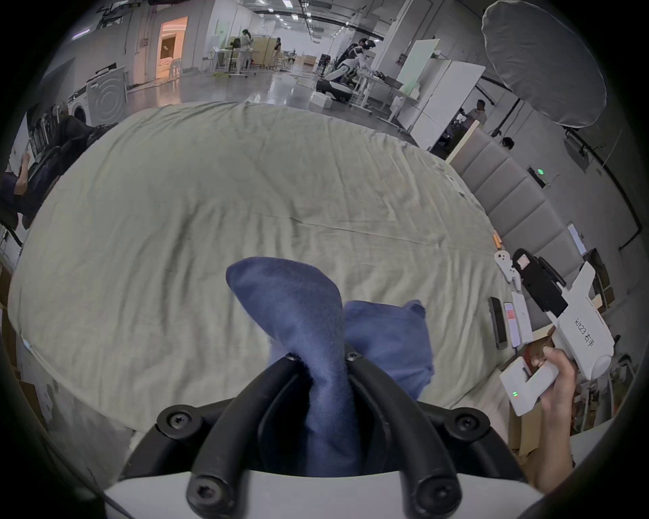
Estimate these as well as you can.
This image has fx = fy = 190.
How far does pixel (x=387, y=170) lie from the point of view of this shot?
0.60 metres
Seen from the camera, which is farther off, pixel (x=293, y=95) or pixel (x=278, y=194)?
Pixel (x=293, y=95)
Kindly provide the distance between pixel (x=341, y=196) and pixel (x=278, y=194).
0.15 metres
Looking at this photo, is pixel (x=407, y=114) or pixel (x=426, y=104) farther from where the picture was taken?
Pixel (x=407, y=114)
Pixel (x=441, y=120) and pixel (x=341, y=196): which of them is farther from the lens?
Pixel (x=441, y=120)
Length of the straight line joining pixel (x=387, y=170) and pixel (x=426, y=104)?
3.26 metres
